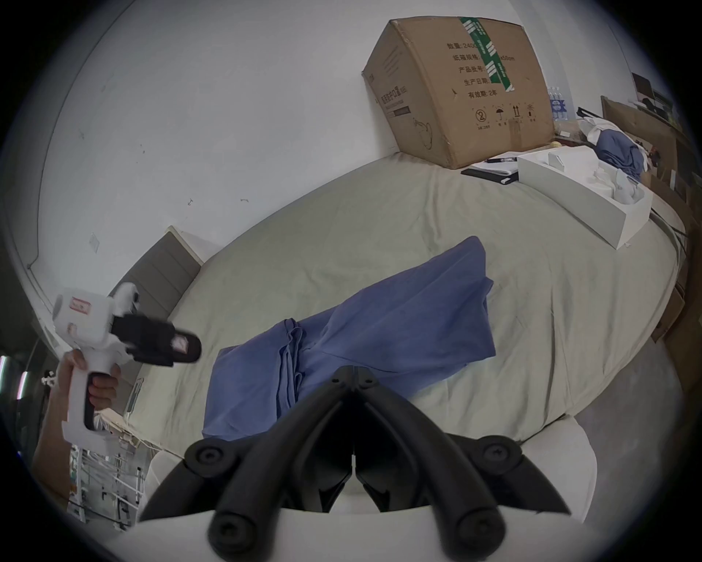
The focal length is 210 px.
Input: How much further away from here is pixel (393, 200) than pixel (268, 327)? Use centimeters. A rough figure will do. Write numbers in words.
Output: Fifteen centimetres
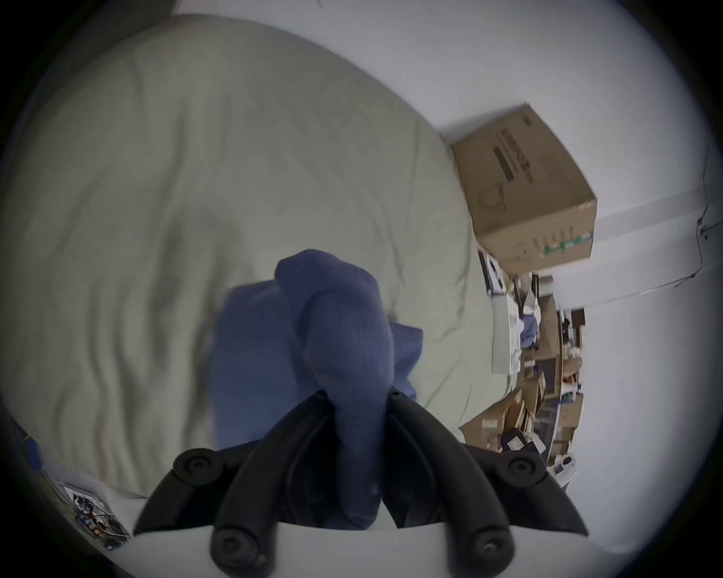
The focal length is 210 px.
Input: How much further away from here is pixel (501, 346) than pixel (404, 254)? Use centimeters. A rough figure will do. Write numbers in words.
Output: Twenty-one centimetres
